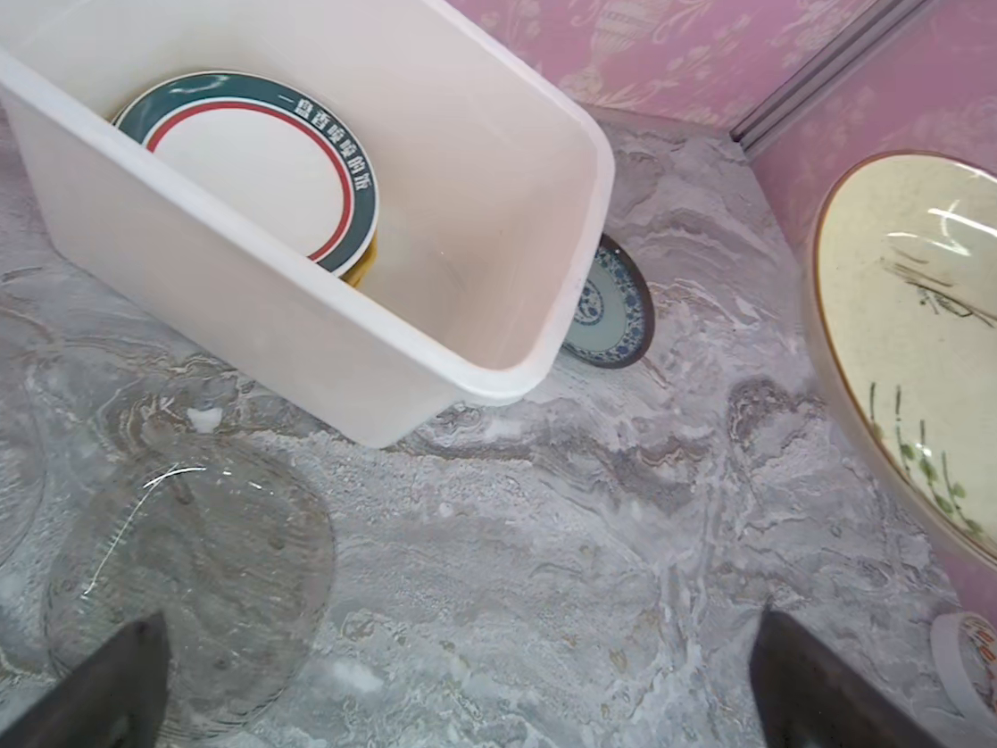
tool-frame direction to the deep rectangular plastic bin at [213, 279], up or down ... down
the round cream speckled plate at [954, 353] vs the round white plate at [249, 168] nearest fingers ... the round cream speckled plate
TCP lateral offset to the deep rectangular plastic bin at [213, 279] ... 5.2 in to the left
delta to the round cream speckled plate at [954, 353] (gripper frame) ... 8.7 in to the right, 1.9 in down, 6.4 in forward
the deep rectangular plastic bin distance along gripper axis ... 9.5 in
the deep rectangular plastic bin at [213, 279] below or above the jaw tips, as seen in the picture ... above
